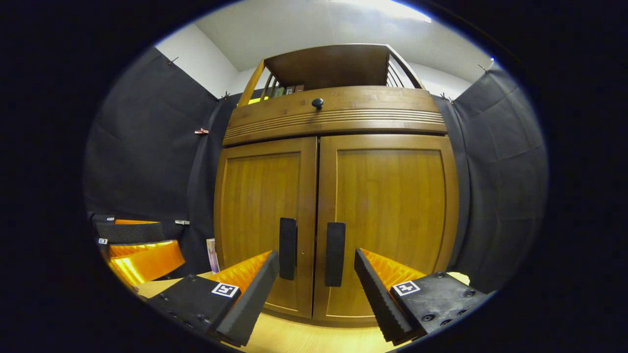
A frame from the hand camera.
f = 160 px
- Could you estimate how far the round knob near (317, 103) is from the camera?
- about 30.8 cm
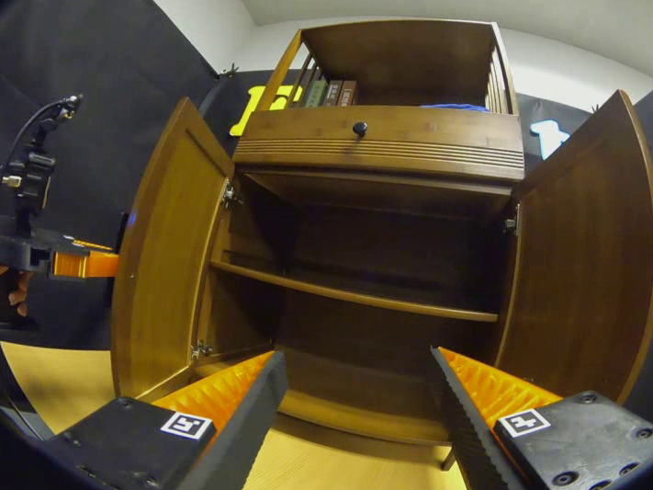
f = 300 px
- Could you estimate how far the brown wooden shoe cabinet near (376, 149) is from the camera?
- about 47.8 cm
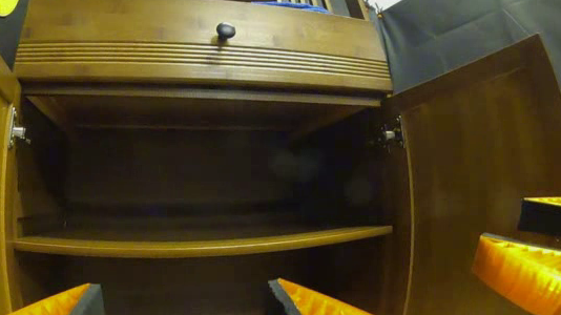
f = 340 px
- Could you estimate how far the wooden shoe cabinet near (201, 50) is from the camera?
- about 41.2 cm
